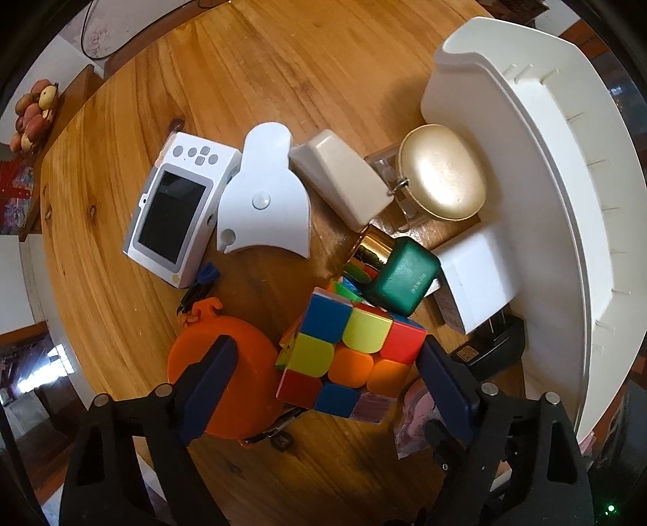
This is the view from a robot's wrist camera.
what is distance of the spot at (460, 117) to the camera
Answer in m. 0.109
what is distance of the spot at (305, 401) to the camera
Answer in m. 0.105
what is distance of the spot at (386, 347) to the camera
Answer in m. 0.105
